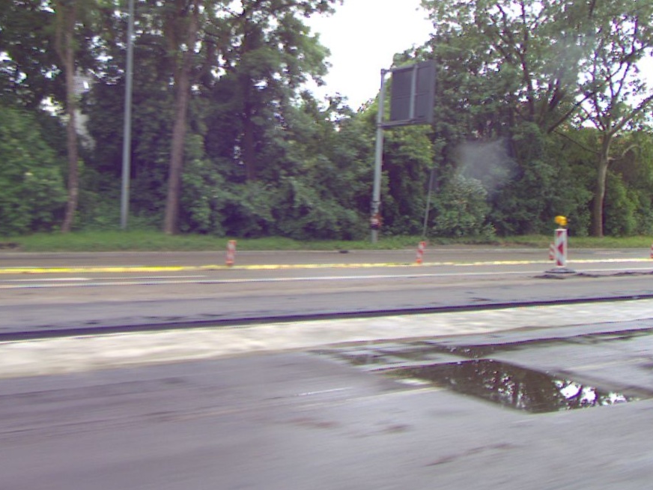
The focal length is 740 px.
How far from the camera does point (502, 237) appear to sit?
1553 inches

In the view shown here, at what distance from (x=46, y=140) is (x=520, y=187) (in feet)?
86.0

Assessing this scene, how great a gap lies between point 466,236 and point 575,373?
1156 inches

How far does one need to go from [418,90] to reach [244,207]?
8.63m

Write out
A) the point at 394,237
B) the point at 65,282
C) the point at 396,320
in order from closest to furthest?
the point at 396,320, the point at 65,282, the point at 394,237

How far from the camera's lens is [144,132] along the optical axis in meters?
28.1

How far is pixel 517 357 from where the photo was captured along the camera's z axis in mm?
8962

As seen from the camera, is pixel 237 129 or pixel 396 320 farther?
pixel 237 129

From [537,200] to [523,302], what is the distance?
96.4 feet

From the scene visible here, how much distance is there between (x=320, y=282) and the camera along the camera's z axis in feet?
47.9

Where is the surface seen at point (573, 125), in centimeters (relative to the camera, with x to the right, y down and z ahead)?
(1419, -682, 4667)

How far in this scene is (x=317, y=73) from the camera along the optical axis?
36.4 m

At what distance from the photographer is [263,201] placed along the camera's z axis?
29.3m

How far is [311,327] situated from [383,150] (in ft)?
94.6

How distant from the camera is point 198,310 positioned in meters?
10.1

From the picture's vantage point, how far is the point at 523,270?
20.6 meters

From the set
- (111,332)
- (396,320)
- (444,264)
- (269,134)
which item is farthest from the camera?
(269,134)

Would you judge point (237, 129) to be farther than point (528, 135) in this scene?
No

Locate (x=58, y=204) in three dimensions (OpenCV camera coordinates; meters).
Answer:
(-10.29, -1.48, 27.17)

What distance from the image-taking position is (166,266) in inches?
675

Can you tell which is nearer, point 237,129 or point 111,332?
point 111,332

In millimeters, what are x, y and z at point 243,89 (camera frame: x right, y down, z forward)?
(-3587, -6400, 31343)

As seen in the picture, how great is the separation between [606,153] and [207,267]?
3901 centimetres
